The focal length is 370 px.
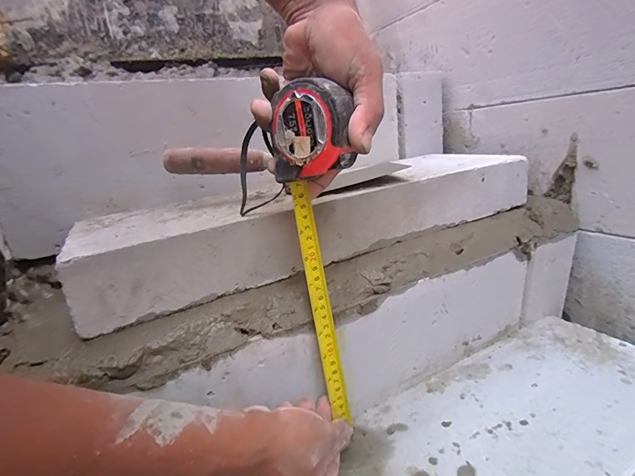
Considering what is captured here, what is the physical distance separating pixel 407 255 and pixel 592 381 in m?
0.26

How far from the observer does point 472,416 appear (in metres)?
0.41

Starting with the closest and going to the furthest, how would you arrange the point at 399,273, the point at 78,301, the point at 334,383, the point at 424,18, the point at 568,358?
the point at 78,301 → the point at 334,383 → the point at 399,273 → the point at 568,358 → the point at 424,18

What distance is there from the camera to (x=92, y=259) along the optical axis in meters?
0.31

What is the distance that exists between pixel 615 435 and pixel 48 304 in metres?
0.61

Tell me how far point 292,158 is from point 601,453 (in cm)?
39.1

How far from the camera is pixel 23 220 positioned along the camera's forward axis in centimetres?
45.3

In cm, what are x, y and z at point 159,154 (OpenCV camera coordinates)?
(-21.8, -11.5, 51.1)

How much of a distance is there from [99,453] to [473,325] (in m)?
0.44

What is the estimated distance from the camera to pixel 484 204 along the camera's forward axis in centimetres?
53.7

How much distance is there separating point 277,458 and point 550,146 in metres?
0.60

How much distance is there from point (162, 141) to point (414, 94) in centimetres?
46.3

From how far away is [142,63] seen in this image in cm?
80.3

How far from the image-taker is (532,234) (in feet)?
1.69

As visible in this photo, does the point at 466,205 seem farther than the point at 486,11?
No

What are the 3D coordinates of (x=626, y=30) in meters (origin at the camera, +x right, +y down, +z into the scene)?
(0.394, -0.264, 0.473)

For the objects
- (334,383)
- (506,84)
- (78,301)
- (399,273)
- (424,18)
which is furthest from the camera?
(424,18)

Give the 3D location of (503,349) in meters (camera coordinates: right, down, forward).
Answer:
(0.259, 0.155, 0.515)

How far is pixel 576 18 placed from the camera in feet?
1.71

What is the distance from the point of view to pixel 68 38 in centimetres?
73.9

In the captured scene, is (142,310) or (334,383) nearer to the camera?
(142,310)

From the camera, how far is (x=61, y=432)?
0.662 ft

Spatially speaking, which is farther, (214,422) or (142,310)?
(142,310)
